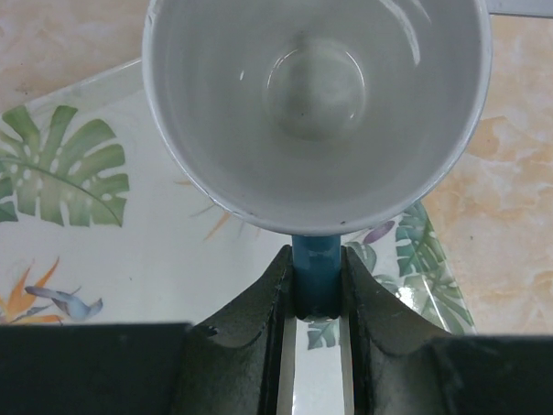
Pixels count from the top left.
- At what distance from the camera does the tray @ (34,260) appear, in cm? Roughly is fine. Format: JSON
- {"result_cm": 25}
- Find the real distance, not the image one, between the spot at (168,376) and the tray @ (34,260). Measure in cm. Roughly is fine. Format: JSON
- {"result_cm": 25}
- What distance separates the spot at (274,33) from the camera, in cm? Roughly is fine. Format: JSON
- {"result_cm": 12}
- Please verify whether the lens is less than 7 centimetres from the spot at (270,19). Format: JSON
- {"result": false}
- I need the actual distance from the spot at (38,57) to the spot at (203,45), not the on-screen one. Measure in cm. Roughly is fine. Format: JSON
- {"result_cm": 20}
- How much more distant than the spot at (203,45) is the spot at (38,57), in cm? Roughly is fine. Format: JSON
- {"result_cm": 15}
